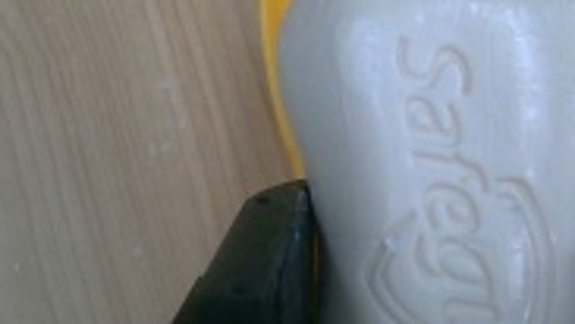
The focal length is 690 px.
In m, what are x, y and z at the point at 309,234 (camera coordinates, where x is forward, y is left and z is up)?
(0.091, -0.003, -0.010)

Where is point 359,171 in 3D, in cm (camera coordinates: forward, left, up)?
(8.4, -0.9, -0.1)

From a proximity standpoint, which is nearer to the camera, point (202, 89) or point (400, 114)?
point (400, 114)

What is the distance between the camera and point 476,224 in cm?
8.0

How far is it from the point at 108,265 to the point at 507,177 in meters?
0.127

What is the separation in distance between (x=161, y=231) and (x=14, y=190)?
0.126 feet

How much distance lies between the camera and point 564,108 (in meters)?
0.080

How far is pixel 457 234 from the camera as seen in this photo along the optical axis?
0.080 m

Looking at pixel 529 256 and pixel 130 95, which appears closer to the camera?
pixel 529 256

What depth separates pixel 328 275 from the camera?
89mm

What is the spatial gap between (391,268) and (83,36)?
13.8 cm

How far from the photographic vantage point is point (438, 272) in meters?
0.080

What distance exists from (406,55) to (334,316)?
34 mm

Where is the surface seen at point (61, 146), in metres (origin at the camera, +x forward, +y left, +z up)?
(0.189, 0.057, 0.004)

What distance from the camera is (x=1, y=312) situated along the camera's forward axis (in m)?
0.181

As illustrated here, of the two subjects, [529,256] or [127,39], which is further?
[127,39]

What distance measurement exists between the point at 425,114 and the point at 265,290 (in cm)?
2.9

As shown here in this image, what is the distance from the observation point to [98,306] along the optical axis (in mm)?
180

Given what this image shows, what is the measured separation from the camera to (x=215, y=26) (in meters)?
0.194

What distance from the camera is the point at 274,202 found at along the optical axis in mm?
93
